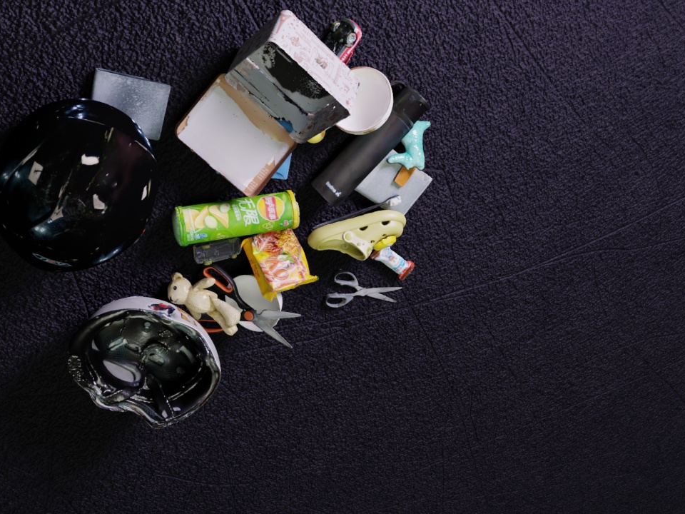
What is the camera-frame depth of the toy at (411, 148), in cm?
119.7
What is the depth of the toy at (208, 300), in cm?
120.3
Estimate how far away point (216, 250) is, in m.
1.188
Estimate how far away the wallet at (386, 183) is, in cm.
123.8
